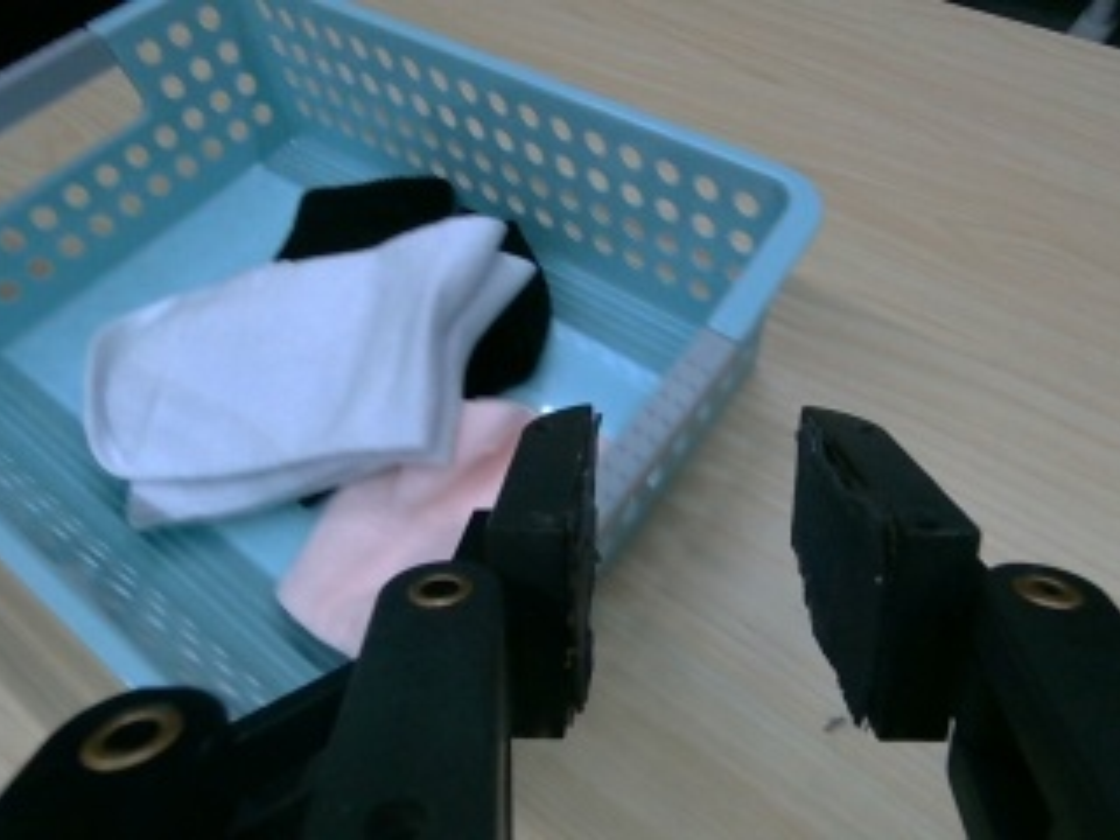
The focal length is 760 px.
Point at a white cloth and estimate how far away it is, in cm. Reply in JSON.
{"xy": [271, 386], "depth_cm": 26.4}
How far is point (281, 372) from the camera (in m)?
0.264
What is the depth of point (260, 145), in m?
0.367
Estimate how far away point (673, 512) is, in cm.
26.1
